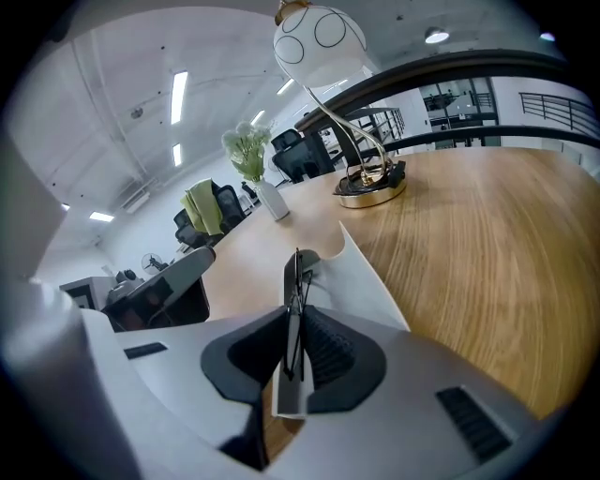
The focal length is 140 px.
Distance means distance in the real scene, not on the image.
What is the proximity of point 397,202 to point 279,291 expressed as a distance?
0.240 meters

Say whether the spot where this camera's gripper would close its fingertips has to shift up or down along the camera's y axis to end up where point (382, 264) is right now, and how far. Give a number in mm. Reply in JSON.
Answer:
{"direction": "up", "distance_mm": 21}

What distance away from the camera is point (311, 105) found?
364.5 centimetres

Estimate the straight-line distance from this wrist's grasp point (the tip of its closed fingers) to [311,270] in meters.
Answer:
0.086

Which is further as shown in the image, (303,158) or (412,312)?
(303,158)

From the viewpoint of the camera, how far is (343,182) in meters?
0.299

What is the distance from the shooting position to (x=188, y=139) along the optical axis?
3357 millimetres

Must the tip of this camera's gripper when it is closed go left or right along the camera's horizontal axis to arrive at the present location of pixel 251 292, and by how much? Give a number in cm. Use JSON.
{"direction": "left", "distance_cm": 7.9}

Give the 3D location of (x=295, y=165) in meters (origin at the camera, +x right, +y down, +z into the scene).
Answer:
(-0.045, -0.840, 1.552)

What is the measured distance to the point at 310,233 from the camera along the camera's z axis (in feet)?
0.905

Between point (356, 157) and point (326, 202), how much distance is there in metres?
0.353

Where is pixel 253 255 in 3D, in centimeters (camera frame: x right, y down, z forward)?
(-11.4, 4.5, 34.0)

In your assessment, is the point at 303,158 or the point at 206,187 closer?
the point at 206,187

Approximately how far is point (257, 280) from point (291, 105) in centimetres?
592.1

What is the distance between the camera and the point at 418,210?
6.75 inches

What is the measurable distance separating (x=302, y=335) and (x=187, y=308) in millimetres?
134

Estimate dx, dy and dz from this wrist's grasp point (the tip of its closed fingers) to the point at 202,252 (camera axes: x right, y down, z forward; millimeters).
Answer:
(-104, -35, 37)

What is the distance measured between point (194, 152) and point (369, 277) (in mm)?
5870

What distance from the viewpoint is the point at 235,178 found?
484.0 cm

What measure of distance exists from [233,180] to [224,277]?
5.496 metres

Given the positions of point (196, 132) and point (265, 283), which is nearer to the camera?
point (265, 283)

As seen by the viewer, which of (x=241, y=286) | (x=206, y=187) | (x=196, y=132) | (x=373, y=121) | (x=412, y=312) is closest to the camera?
(x=412, y=312)

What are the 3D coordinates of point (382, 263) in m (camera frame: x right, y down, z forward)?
(0.094, 0.031, 0.147)

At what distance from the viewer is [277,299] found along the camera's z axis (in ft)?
0.627

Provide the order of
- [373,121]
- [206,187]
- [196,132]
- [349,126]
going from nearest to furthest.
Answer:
[349,126] < [206,187] < [373,121] < [196,132]

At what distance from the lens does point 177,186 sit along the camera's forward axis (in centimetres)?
375.8

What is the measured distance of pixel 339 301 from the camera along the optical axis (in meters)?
0.138
